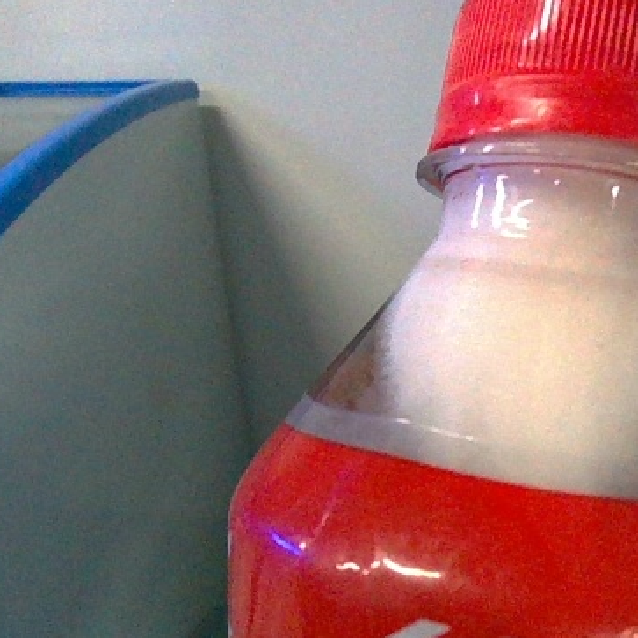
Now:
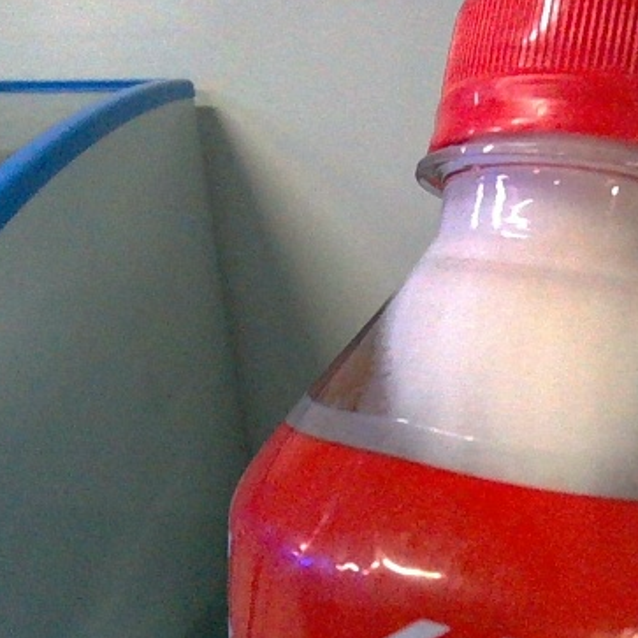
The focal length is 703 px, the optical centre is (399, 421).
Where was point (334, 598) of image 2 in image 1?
moved
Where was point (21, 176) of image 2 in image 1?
[27, 176]
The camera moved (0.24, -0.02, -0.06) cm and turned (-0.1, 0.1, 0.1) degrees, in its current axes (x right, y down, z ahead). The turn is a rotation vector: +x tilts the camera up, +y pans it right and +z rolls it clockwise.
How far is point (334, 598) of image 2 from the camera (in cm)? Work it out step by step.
In image 1: it moved, so can't triangulate
Depth ≈ 6.2 cm
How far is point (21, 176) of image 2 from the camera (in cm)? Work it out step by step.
In image 1: (27, 176)
Lens distortion: small
With the camera's turn undone = (27, 176) rotated by (0.1, -0.1, -0.1) degrees = (25, 175)
Disparity in x = 25 - 21 = 4 px, too small to triangulate
Depth ≈ 43.7 cm
